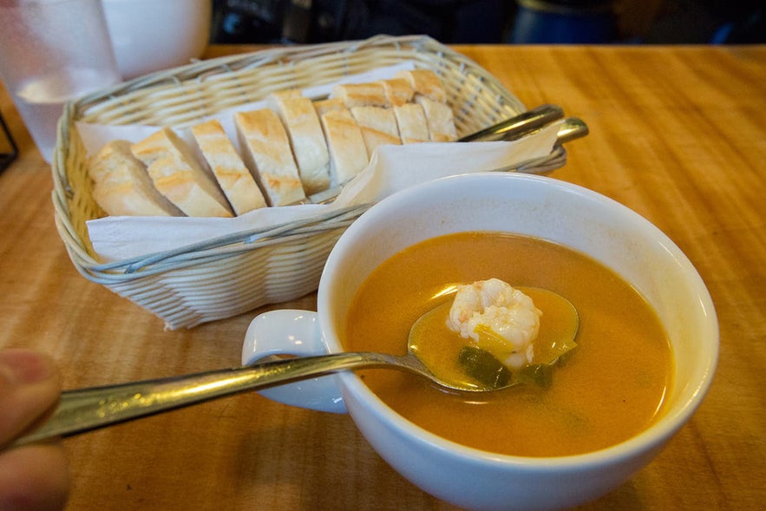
**Question:** Tell me how far it is between the metal spoon at 228,383 and the white napkin at 358,190. In centimeters, please. Roughly is fine. Answer in JSON.
**Answer:** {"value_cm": 12}

**Question:** From the camera, how far is the white napkin at 358,190? In centimeters, please. Roughly is fine. Answer in JSON.
**Answer:** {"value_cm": 29}

**Question:** Let me know the depth of the metal spoon at 228,383. In centimeters, please. Roughly is fine. Answer in JSON.
**Answer:** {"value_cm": 20}

